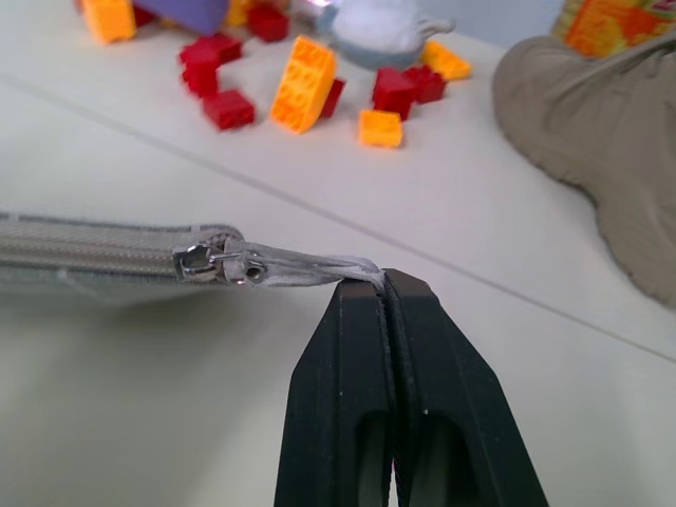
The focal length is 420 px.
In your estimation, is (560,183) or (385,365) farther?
(560,183)

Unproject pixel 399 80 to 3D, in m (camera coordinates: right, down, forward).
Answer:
(0.056, -0.144, 0.347)

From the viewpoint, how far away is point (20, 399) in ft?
0.521

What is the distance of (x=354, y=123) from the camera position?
0.338 meters

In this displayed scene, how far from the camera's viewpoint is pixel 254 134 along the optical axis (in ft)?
1.007

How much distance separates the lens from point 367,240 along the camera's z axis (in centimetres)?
24.9

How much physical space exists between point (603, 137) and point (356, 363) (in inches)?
10.89

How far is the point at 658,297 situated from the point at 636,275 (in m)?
0.017

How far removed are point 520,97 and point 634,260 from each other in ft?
0.480

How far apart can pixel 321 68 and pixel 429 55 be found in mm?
180

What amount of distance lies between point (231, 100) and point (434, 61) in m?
0.228

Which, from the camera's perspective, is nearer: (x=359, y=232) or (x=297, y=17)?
(x=359, y=232)

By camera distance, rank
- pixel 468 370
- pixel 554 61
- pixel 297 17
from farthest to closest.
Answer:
pixel 297 17 > pixel 554 61 > pixel 468 370

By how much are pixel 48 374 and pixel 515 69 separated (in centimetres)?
36.7

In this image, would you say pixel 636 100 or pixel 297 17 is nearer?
pixel 636 100

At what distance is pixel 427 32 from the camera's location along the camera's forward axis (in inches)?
16.42

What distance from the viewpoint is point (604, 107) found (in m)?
0.261

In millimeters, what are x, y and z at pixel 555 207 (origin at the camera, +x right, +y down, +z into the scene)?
(163, -33, 303)

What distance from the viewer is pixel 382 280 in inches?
3.45

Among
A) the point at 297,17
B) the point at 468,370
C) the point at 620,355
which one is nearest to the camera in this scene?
the point at 468,370

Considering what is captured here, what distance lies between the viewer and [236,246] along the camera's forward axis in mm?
93

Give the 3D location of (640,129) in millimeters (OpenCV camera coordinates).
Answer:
(182, -73, 243)

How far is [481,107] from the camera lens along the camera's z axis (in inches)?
15.26
